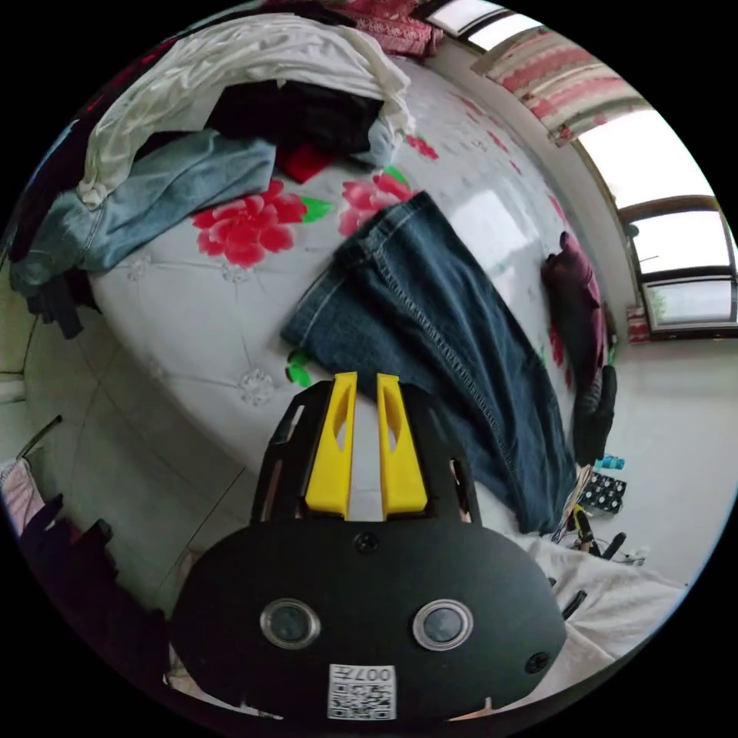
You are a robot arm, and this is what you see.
foreground pick, pixel (194, 294) vs pixel (417, 191) ... Pixel (194, 294)
estimated depth of pixel (377, 561) ... 42mm
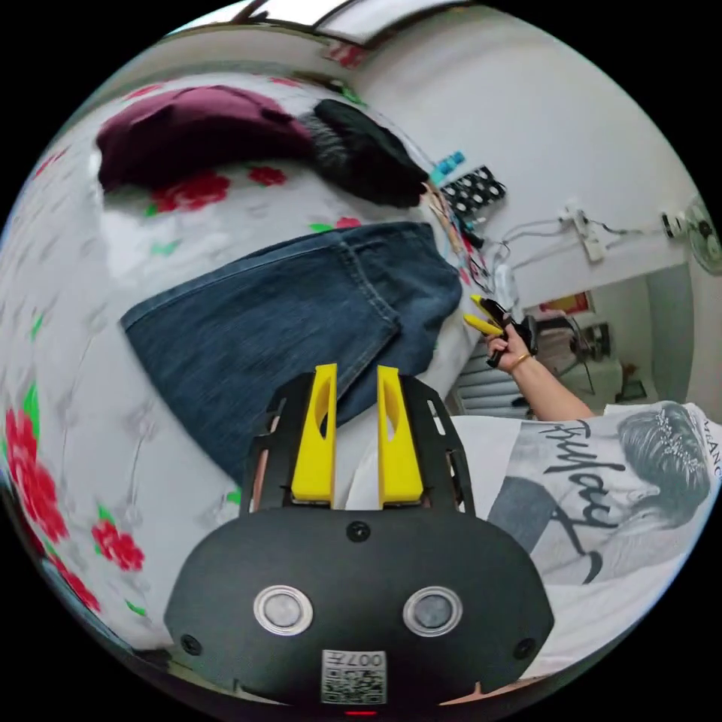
foreground pick, pixel (514, 210) vs pixel (390, 313) ... Pixel (390, 313)
estimated depth of pixel (240, 389) ... 201mm
